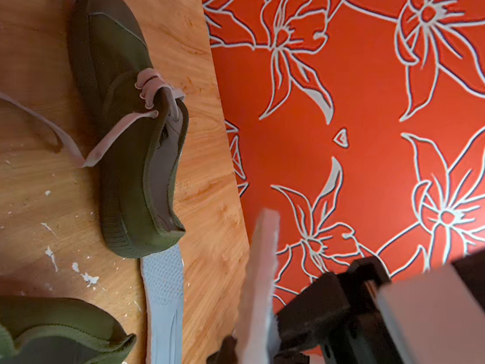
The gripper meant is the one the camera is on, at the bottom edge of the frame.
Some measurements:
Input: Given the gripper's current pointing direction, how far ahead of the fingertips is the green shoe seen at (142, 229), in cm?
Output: approx. 16 centimeters
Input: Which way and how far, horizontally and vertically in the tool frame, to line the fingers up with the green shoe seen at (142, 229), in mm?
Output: 95 millimeters left, 69 millimeters down
